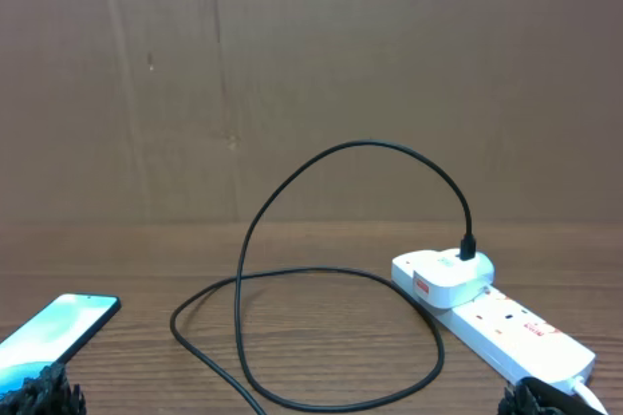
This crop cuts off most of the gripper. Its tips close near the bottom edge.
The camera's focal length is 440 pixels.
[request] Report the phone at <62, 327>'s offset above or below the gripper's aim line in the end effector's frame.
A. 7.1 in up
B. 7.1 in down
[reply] B
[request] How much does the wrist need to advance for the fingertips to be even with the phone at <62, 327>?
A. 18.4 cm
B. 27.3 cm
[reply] B
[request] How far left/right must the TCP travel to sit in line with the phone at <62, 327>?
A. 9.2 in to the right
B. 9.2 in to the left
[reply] B
